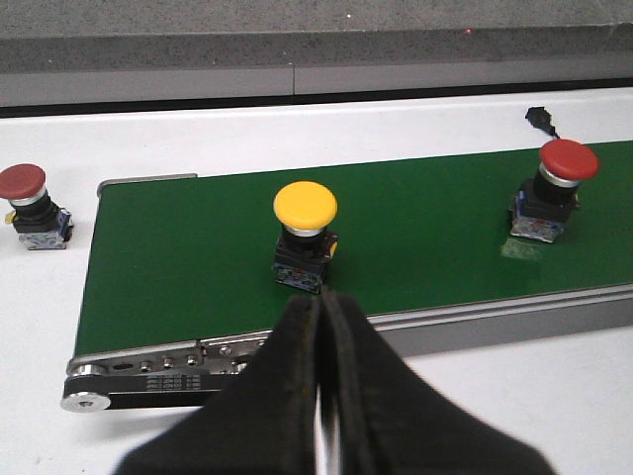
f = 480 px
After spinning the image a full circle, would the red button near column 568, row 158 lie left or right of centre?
Right.
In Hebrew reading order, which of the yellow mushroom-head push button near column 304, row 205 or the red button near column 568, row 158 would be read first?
The red button.
